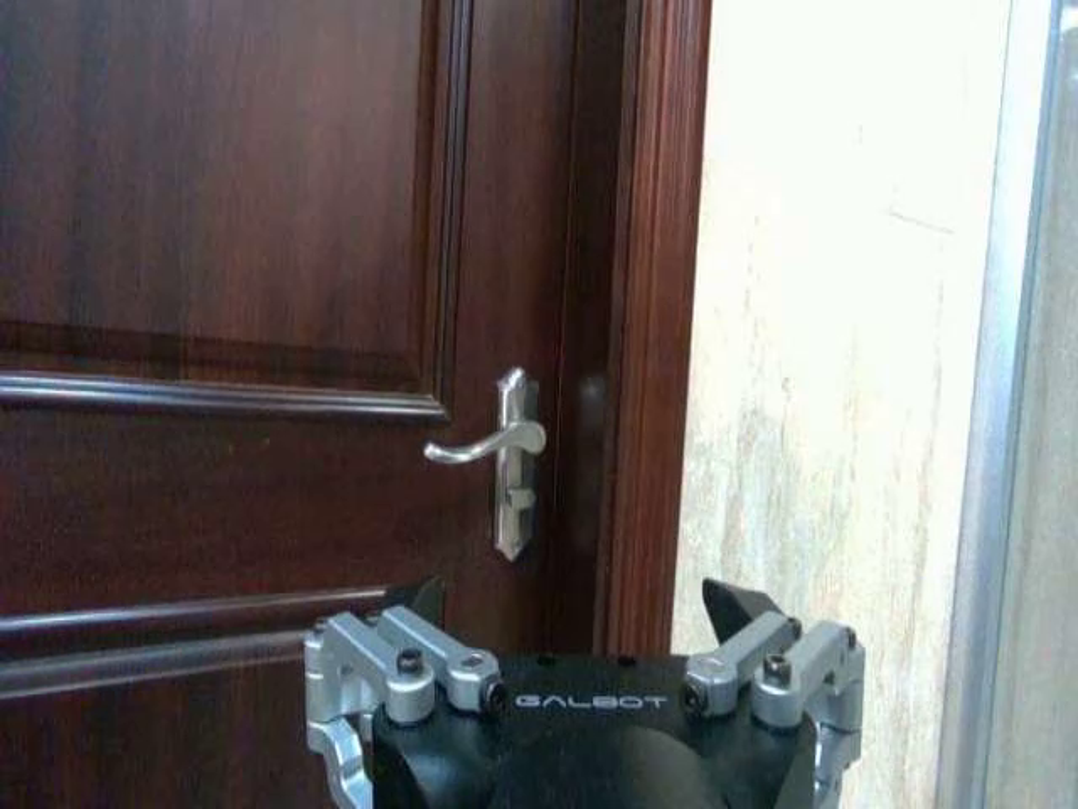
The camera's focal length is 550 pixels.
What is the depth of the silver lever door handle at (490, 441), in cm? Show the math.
Real size ≈ 11.7 cm
Edges: (423, 450), (545, 435)
Size in pixels = √((545 − 423)² + (450 − 435)²) = 123 px
Distance from the camera = focal length × real size / size in pixels = 550 × 11.7 / 123 = 52.3 cm
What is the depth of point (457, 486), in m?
0.54
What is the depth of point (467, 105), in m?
0.53
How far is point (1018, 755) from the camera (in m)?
0.70
